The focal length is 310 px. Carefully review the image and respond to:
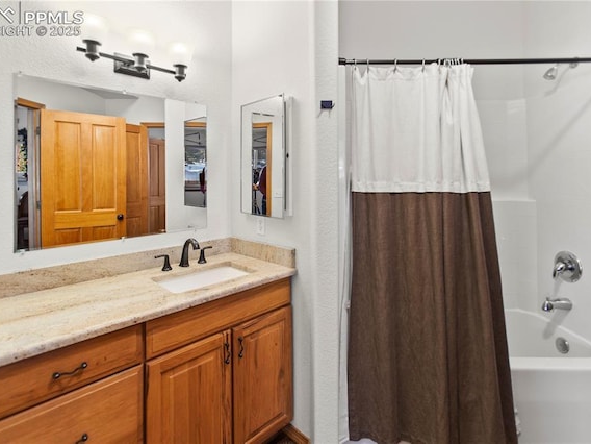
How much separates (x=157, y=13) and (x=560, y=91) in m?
2.44

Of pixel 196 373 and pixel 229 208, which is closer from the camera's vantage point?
pixel 196 373

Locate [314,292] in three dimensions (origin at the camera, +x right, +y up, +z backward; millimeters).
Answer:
(96, -358, -1578)

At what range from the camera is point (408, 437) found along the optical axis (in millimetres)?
1639

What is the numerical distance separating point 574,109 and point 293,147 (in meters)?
1.67

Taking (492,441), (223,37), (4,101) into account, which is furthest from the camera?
(223,37)

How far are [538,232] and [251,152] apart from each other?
200 centimetres

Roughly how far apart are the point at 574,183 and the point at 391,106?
3.99 ft

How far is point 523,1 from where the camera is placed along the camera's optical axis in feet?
7.10

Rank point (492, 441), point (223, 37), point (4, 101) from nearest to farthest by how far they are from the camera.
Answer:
point (4, 101)
point (492, 441)
point (223, 37)

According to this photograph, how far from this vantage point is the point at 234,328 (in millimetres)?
1440

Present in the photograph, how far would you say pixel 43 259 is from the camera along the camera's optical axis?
135 centimetres

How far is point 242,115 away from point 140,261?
106 cm

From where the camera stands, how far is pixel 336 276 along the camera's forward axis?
63.0 inches

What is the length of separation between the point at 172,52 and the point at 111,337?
150cm

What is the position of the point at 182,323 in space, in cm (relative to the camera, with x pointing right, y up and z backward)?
(-46, -41, -125)

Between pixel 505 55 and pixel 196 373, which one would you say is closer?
pixel 196 373

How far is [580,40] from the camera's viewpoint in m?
1.81

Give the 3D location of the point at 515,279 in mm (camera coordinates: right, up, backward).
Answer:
(1554, -408, -2234)

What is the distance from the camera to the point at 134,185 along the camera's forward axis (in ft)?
5.38

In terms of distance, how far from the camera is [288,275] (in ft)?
5.46

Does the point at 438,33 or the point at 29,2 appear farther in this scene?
the point at 438,33

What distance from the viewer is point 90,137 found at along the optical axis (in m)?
1.46
